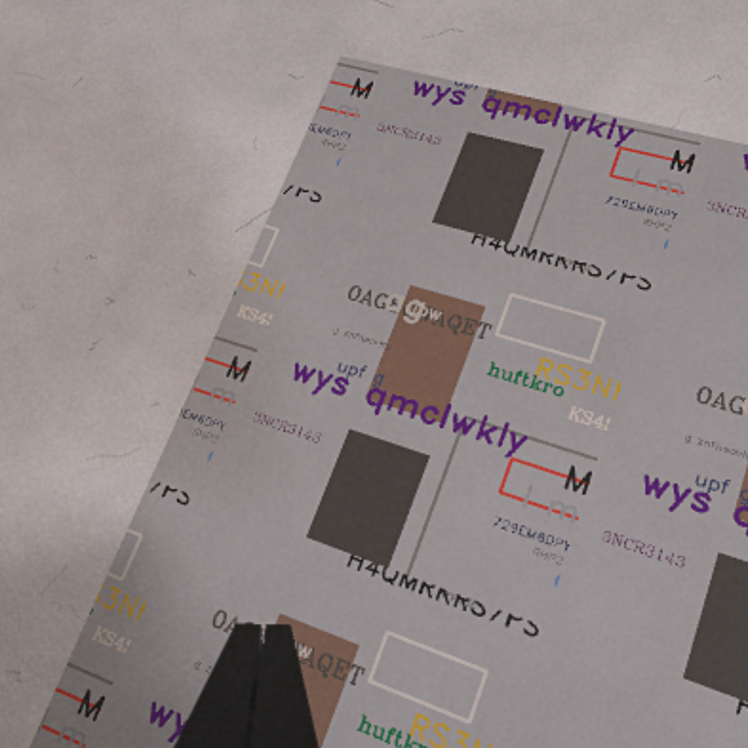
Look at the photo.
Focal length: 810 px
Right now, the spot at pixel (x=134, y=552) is 65 mm from the gripper tips.
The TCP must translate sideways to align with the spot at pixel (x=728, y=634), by 94 mm to the right.
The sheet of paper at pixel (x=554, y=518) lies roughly 75 mm from the fingertips.
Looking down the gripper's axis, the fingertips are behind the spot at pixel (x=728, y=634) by 21 mm.
